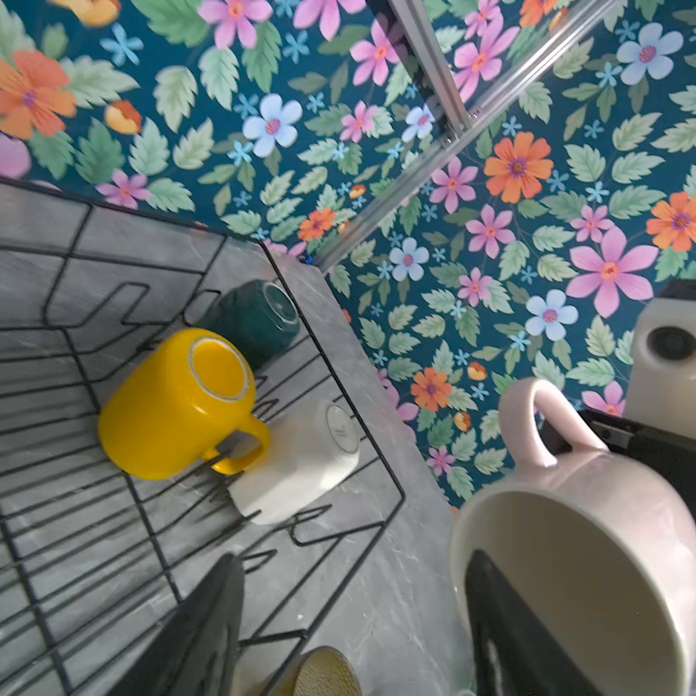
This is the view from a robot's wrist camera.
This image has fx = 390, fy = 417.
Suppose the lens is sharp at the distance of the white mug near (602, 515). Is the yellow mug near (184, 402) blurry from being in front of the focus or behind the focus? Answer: behind the focus
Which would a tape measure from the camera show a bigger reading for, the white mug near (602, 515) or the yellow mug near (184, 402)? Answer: the yellow mug
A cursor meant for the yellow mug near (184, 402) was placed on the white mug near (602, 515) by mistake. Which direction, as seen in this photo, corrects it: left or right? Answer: left
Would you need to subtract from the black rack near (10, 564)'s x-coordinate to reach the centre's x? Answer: no
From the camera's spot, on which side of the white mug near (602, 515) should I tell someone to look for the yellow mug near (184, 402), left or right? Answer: left
